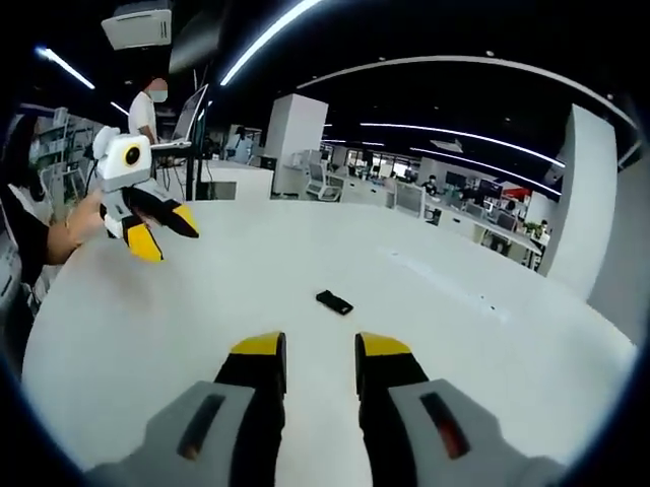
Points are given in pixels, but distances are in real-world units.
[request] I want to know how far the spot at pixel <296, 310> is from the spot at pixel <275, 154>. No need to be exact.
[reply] 499 cm
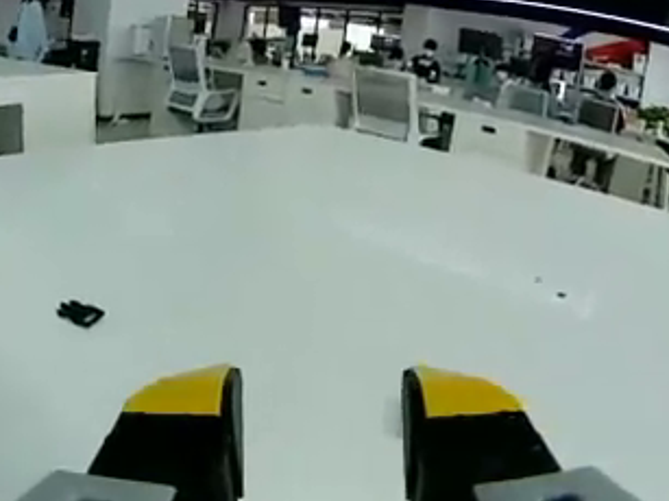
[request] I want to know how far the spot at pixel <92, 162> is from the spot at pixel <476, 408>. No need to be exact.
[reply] 65 cm
